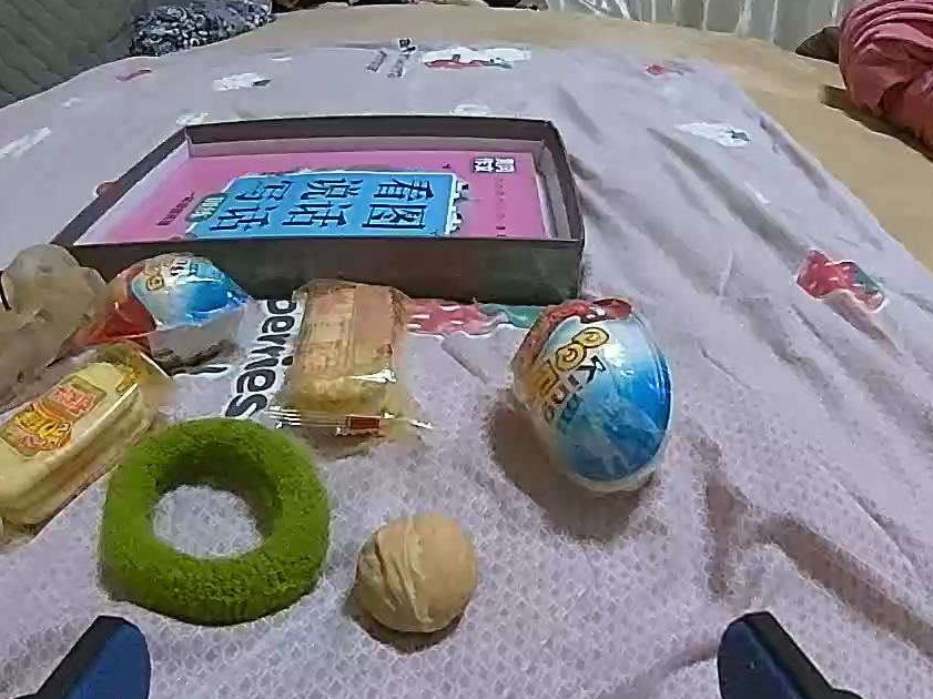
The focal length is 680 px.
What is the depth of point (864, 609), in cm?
17.6
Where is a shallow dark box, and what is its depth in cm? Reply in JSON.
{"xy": [443, 265], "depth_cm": 33.7}
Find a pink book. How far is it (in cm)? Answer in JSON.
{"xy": [333, 203], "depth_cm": 43.5}
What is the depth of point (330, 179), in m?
0.472
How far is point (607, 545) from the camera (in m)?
0.204
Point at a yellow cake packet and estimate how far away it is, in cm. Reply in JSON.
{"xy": [61, 447], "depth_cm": 21.5}
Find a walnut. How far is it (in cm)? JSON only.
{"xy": [416, 571], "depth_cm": 17.0}
